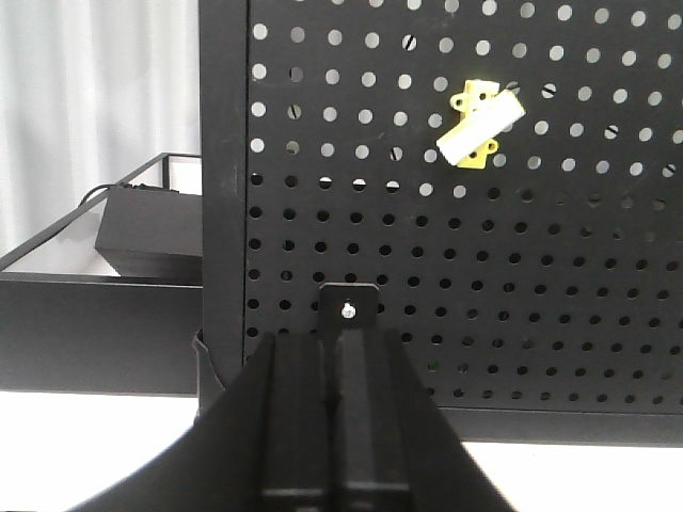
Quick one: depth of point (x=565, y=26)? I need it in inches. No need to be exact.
Close to 9 in.
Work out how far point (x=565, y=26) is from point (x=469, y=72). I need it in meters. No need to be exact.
Around 0.04 m.
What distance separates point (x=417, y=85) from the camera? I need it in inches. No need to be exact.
The depth is 9 in.
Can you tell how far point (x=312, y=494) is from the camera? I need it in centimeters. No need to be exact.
7 cm, roughly.
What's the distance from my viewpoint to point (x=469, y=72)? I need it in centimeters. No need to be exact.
Maybe 23 cm.
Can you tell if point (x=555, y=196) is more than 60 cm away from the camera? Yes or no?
No
